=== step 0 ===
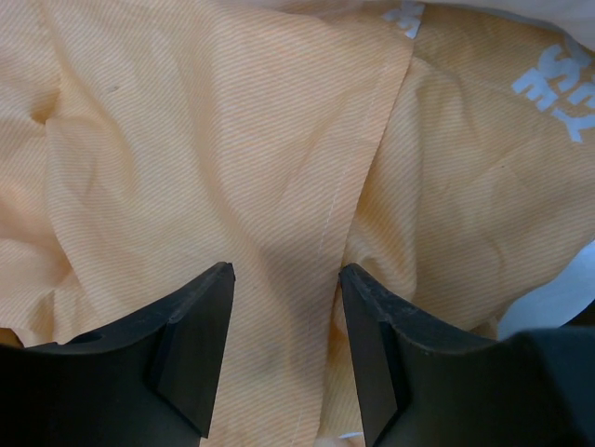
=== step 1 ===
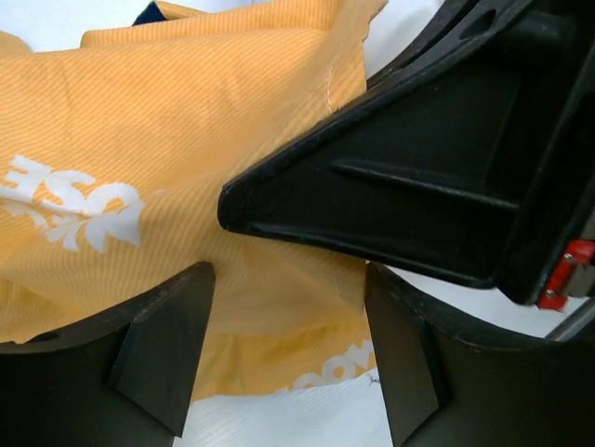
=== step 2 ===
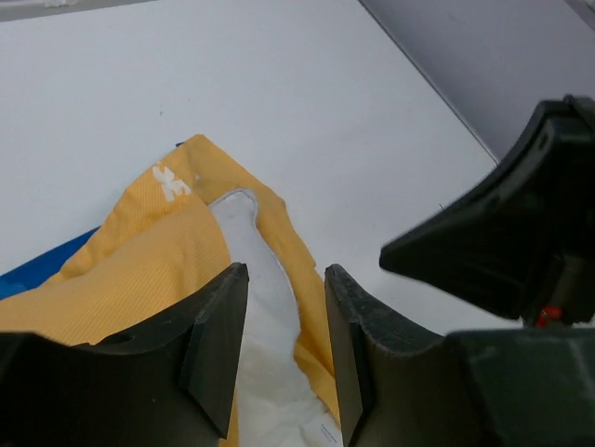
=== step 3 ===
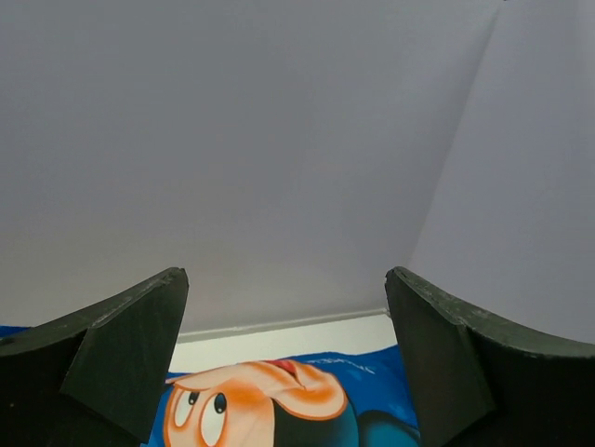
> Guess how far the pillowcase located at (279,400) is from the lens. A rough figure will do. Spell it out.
Twenty inches
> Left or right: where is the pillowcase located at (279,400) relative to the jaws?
Left
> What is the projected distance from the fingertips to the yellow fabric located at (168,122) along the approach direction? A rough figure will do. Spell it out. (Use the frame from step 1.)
Three inches
